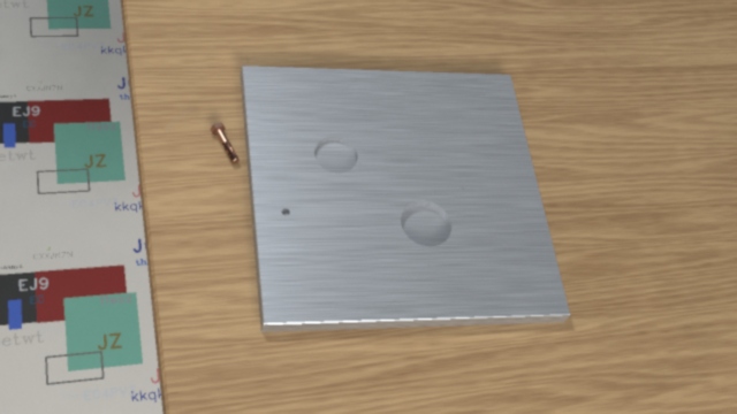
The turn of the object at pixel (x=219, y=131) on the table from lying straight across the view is 61°.
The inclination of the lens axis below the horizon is 56°.
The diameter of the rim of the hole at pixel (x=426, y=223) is 1.5 inches.
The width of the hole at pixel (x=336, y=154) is 1.2 inches.
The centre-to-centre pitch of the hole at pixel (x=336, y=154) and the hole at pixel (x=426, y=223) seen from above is 3.2 inches.
